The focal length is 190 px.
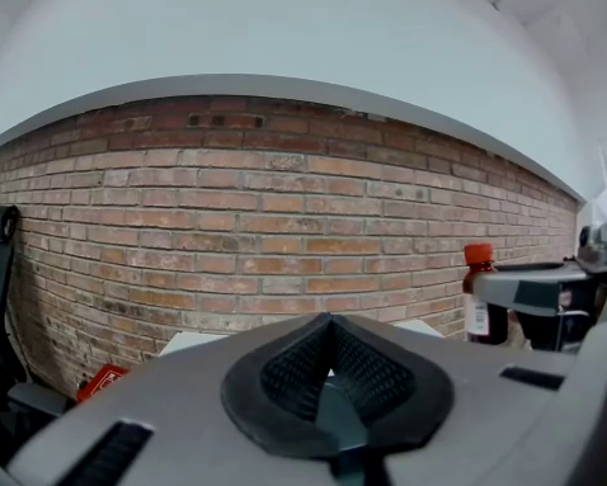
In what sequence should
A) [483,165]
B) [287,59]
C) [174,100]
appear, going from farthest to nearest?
[483,165] > [174,100] > [287,59]

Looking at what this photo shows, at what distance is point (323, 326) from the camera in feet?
0.34

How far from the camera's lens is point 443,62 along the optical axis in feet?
1.19

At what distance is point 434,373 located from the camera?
0.05 meters

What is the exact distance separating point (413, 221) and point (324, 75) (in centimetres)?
50.5

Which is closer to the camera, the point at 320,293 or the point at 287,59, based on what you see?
the point at 287,59

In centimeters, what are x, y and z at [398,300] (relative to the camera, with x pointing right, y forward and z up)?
(31.3, 59.2, -20.0)

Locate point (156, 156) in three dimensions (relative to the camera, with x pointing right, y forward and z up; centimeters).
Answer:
(-43.9, 46.8, 23.9)

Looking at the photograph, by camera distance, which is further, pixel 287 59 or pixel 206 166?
pixel 206 166

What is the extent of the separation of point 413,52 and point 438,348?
0.73 metres

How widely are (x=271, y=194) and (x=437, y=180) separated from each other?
57.1 centimetres

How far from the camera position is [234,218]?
0.51 meters

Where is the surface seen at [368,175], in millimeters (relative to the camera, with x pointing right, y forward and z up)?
(195, 532, 203)

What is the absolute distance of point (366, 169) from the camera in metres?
0.53

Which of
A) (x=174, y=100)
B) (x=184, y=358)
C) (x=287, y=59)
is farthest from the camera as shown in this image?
(x=174, y=100)

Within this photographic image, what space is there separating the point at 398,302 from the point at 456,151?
2.041ft

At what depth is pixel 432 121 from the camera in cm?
43.4

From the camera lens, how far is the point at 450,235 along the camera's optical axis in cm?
58.8

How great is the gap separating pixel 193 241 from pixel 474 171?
1.04 meters

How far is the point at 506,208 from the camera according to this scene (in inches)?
24.20

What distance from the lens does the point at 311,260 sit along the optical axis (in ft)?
1.79

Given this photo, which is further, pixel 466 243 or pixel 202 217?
pixel 466 243

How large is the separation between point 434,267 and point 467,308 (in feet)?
1.78
